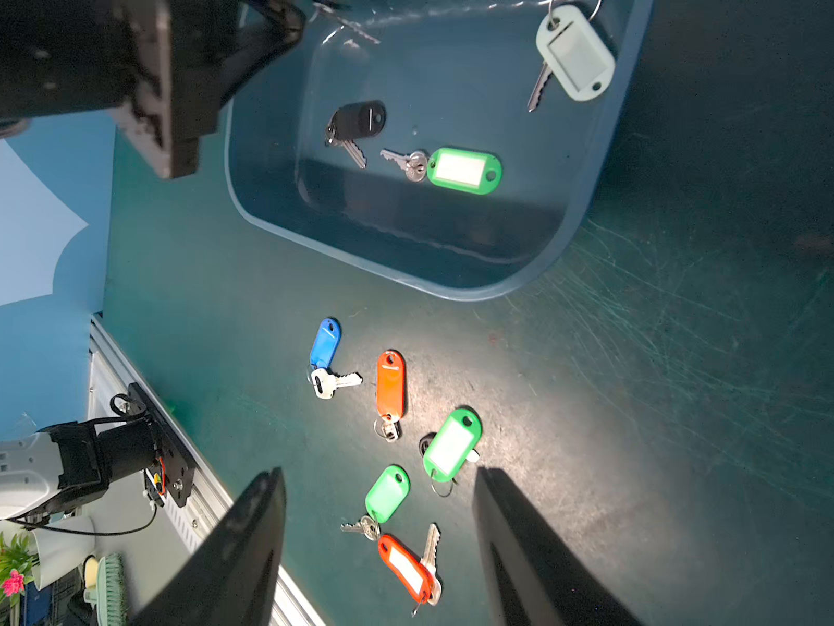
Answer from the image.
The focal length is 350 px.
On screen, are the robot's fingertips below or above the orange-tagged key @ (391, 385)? Below.
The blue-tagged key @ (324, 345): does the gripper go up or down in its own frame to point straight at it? Down.
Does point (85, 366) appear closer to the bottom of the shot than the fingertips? No.
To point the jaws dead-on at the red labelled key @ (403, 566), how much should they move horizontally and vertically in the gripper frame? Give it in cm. Right: 2.0 cm, down: 19.2 cm.
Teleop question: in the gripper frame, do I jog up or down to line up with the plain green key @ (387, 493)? Down.
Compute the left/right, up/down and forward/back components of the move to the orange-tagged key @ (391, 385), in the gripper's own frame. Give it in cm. Right: 1.1 cm, down: 7.9 cm, forward: 14.4 cm.
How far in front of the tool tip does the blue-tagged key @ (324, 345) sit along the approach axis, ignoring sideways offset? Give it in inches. 7.4 in.
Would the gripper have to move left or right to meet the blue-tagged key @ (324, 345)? Left.
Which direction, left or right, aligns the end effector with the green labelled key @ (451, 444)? Right.
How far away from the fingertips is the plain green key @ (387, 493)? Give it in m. 0.191 m.
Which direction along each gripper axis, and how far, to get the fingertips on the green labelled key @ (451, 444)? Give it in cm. Right: 4.8 cm, down: 9.1 cm, forward: 10.4 cm.
